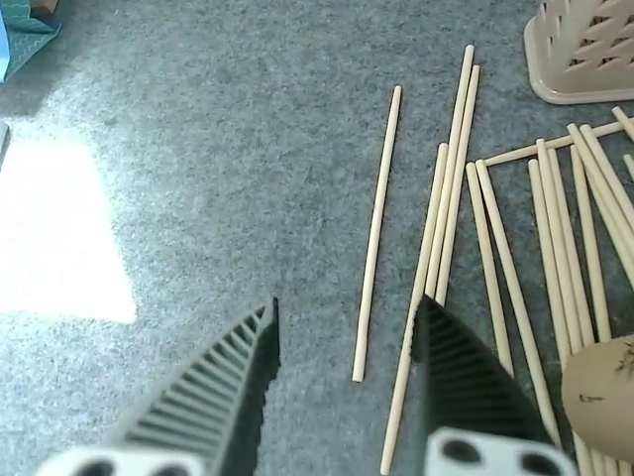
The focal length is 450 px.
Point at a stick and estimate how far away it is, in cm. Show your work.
Location: (383, 173)
Edge pixels: (356, 381), (395, 87)
Apparent size = √((395 − 356)² + (381 − 87)²) = 297 px
Physical size ≈ 19.0 cm
Distance from the camera = focal length × physical size / apparent size = 450 × 19.0 / 297 = 28.8 cm
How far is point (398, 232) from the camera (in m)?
0.271
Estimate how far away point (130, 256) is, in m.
0.299
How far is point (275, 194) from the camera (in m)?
0.295
